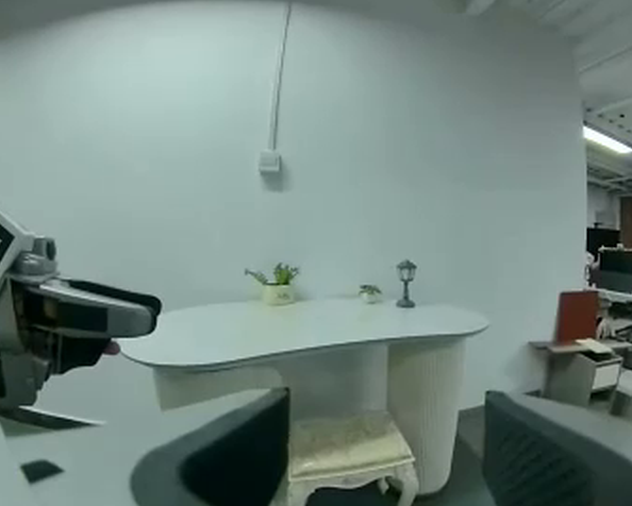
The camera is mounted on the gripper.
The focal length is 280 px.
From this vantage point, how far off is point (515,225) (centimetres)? Around 136.6 cm.
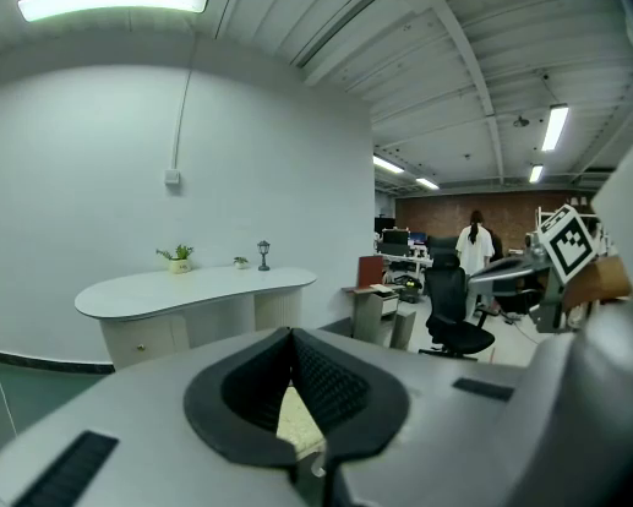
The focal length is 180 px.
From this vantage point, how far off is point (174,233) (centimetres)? Around 97.7 cm.
